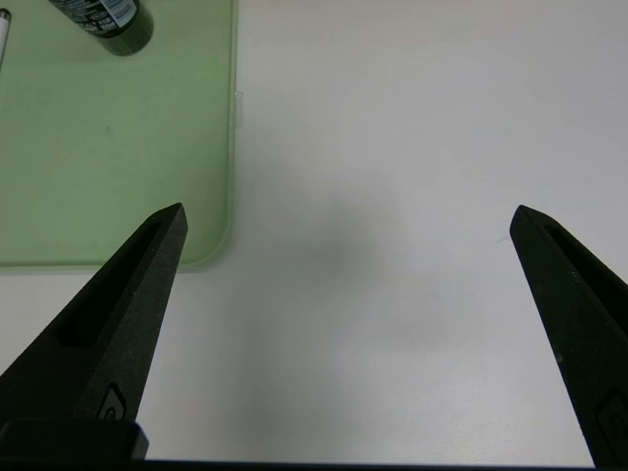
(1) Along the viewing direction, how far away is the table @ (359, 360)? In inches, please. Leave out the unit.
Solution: 11.6
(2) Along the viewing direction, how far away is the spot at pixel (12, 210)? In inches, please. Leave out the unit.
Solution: 13.4
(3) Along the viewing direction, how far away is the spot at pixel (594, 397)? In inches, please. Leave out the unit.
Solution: 3.2
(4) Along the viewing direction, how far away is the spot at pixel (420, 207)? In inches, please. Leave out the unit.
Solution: 12.1
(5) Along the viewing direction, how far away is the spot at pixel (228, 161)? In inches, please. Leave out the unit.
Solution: 12.9
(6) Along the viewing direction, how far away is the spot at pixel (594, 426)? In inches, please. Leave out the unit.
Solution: 3.2
